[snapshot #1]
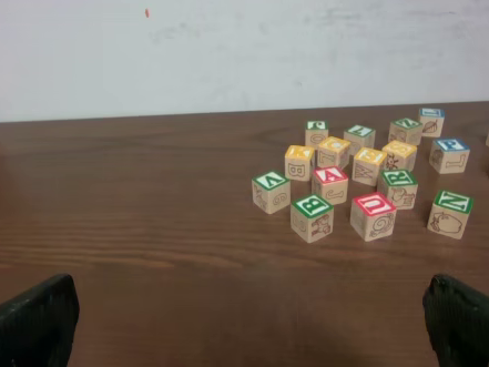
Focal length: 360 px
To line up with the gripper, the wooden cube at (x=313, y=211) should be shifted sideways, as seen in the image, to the left.
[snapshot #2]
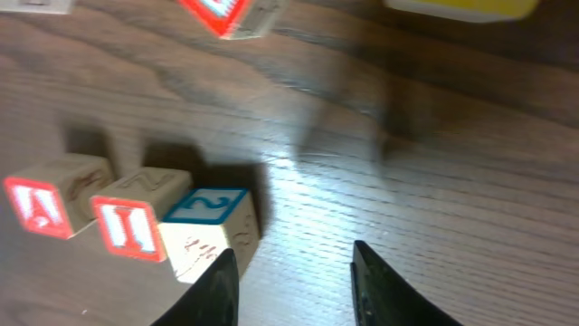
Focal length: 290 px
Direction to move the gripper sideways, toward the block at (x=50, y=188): left.
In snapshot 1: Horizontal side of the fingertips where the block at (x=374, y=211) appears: right
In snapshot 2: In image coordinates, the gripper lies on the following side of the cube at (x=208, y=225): right.
